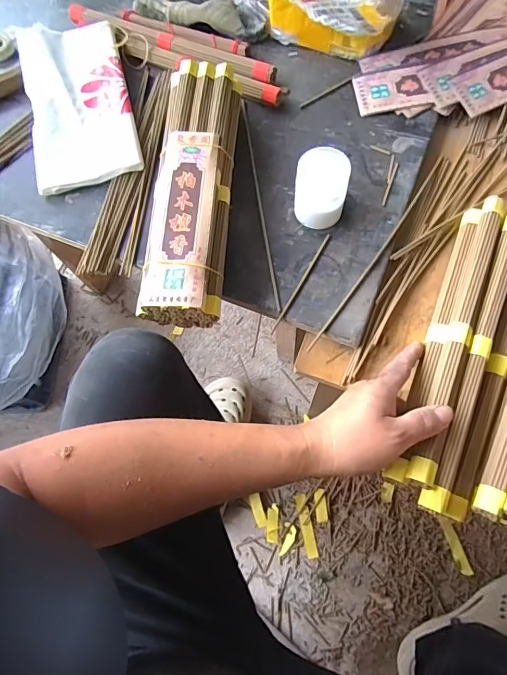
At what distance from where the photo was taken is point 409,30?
57.0 cm

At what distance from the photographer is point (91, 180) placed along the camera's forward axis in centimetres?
50.5

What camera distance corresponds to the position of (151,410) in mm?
387

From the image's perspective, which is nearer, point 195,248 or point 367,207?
point 195,248

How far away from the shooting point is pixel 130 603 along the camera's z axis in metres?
0.357

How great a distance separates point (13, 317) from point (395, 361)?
2.100ft

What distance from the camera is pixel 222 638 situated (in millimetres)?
388

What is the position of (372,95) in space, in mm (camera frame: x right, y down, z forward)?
(153, -310, 530)

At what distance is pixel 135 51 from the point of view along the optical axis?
565 mm

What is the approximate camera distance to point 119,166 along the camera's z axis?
50.6cm

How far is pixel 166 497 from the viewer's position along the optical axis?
31.8cm

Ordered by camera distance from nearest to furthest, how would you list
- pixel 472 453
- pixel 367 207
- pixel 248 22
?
pixel 472 453 → pixel 367 207 → pixel 248 22

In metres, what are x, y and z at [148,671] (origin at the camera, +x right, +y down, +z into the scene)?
(-0.076, 0.243, 0.301)

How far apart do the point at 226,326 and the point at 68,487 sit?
0.644 m

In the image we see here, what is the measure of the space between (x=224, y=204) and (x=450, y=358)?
27.8 centimetres

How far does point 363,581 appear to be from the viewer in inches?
29.04

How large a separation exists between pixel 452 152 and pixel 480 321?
0.805 feet

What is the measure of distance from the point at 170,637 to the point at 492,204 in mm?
534

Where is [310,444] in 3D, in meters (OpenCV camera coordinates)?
(0.047, 0.088, 0.339)

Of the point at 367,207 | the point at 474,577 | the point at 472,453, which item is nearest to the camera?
the point at 472,453

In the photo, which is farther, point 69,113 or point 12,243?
point 12,243

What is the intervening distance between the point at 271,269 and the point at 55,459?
0.283m
